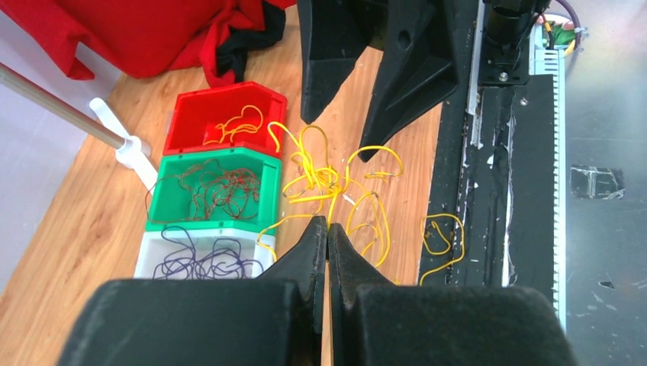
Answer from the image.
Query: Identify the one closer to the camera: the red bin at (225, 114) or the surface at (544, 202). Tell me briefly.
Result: The surface at (544, 202) is closer.
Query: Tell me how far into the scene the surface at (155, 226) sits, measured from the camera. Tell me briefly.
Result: About 46.0 cm.
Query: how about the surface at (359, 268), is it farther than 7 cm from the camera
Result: Yes
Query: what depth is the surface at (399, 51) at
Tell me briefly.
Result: 17.0 cm or so.
